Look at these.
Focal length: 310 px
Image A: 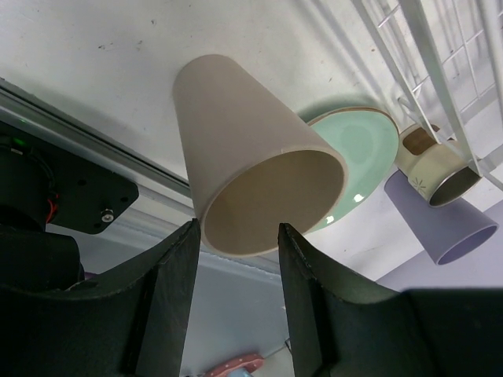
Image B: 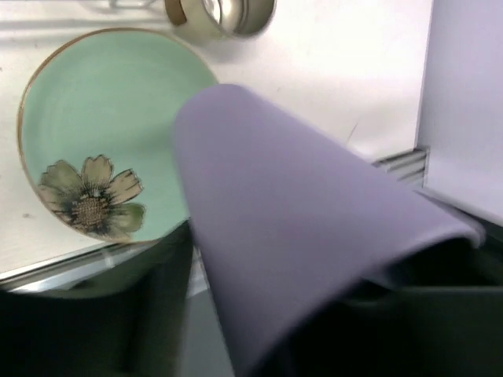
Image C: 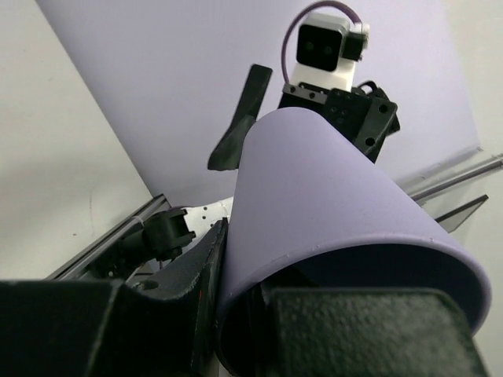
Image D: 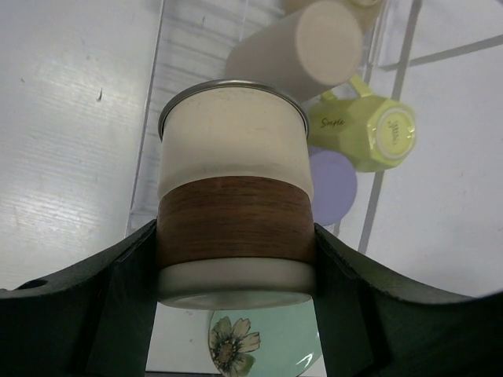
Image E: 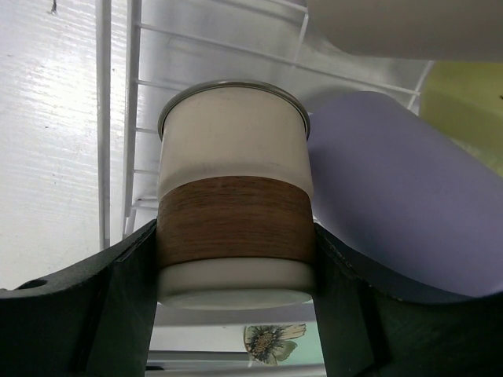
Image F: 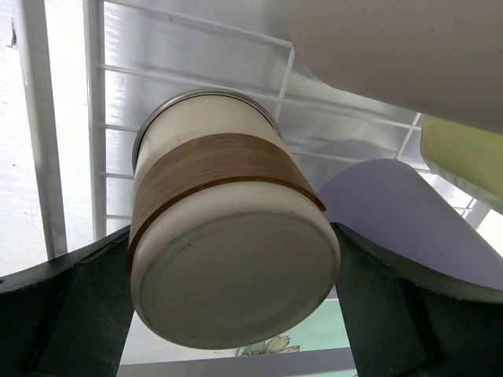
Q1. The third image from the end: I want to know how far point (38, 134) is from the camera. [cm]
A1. About 31.3 cm.

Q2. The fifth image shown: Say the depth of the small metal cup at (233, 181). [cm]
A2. About 10.7 cm.

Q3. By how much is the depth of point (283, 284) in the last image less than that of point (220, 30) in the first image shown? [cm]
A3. 11.9 cm.

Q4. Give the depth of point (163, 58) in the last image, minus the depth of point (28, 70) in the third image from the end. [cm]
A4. -13.0 cm.

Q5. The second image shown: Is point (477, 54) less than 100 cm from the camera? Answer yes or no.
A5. Yes.

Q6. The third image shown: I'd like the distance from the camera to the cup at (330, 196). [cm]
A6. About 8.9 cm.

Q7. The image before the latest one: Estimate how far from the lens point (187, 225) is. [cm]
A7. About 10.4 cm.

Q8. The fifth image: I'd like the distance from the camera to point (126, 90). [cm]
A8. About 19.8 cm.

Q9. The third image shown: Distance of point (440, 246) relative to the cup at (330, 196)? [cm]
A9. About 3.0 cm.

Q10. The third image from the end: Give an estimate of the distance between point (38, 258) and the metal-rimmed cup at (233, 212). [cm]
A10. About 32.4 cm.

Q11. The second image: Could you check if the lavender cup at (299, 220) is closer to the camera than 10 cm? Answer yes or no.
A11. Yes.

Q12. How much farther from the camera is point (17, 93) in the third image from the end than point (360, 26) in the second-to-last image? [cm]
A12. 17.2 cm.

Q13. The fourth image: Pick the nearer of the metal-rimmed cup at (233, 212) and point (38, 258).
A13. The metal-rimmed cup at (233, 212).

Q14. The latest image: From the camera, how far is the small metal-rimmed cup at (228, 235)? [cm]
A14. About 8.1 cm.

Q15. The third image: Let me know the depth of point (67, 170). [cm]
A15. About 58.2 cm.

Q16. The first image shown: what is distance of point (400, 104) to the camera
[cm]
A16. About 34.1 cm.

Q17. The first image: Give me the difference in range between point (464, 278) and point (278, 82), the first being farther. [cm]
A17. About 49.6 cm.

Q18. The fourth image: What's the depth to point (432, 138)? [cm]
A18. About 51.3 cm.

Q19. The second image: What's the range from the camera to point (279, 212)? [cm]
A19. About 8.7 cm.

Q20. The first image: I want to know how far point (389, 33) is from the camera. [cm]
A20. About 26.8 cm.

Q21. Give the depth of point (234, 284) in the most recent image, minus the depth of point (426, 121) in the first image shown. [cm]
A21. -19.4 cm.

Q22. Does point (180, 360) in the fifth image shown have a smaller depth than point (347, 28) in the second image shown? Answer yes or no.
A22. Yes.

